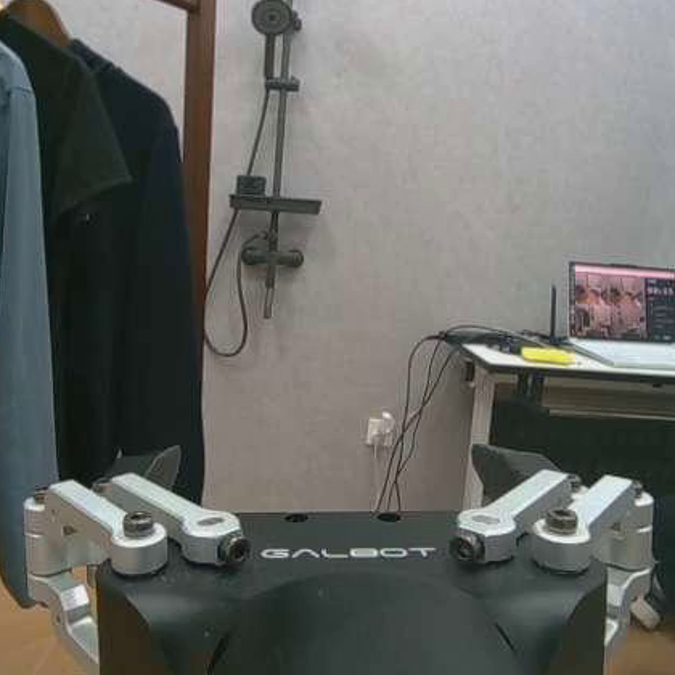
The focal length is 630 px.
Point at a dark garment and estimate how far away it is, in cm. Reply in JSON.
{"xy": [134, 396], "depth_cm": 83.7}
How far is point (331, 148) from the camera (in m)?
1.922
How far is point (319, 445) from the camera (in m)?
2.033
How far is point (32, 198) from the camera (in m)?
0.658
